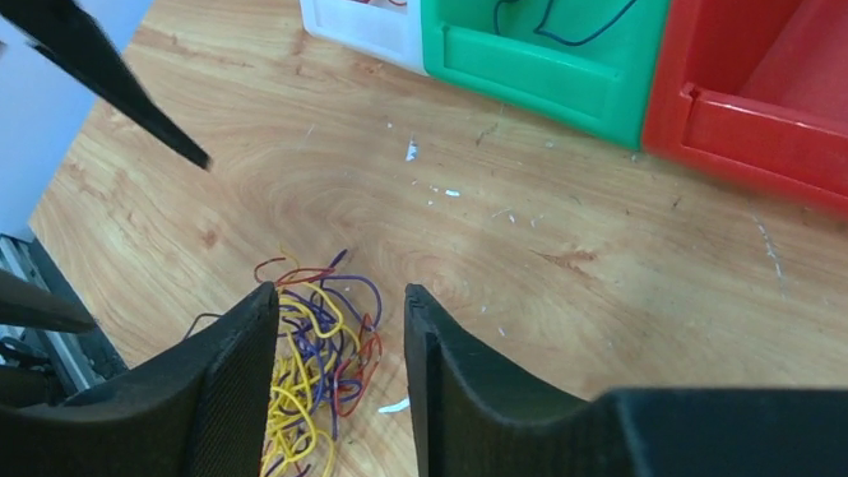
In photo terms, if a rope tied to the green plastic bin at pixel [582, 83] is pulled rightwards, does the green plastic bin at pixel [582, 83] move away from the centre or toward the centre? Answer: away from the centre
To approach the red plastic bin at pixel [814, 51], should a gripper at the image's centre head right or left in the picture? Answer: right
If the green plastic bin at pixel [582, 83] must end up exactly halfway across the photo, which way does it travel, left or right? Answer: left
